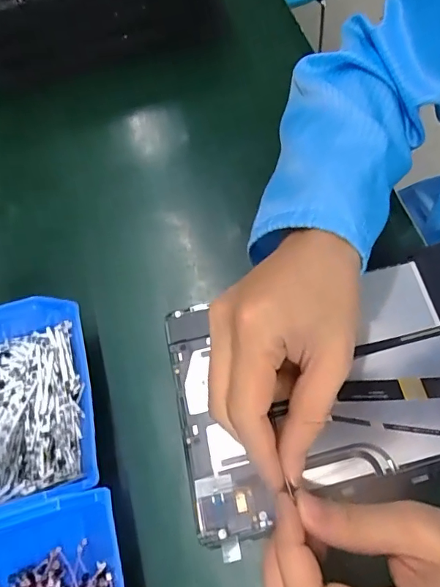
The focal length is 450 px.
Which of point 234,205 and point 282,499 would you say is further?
point 234,205

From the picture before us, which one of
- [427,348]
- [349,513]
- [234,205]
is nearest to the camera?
[349,513]

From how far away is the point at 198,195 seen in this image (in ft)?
1.311

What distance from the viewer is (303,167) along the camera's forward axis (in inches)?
11.30

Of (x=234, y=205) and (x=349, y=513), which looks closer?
(x=349, y=513)

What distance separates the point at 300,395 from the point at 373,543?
7.5 centimetres

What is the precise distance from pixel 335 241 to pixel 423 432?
0.150 m

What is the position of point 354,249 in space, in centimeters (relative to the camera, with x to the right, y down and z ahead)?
(8.1, -2.7, 26.0)

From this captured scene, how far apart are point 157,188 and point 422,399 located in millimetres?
275

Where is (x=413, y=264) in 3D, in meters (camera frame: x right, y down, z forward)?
(0.154, -0.024, 0.345)

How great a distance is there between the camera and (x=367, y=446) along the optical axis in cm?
31.0

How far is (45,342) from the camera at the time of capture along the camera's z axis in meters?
0.348

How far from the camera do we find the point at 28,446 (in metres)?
0.329

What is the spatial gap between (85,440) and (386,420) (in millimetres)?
202

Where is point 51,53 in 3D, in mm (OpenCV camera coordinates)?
(-169, -245, 445)

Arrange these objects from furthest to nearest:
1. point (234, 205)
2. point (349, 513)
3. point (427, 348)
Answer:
point (234, 205)
point (427, 348)
point (349, 513)

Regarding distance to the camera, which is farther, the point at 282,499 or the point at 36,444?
the point at 36,444

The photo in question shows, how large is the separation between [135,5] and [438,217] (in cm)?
34.6

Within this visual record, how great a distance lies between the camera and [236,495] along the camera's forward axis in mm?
310

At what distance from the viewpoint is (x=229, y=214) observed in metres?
0.388

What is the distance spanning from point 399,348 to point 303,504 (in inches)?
5.50

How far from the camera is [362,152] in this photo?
28.7 cm

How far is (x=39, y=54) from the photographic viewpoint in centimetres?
44.3
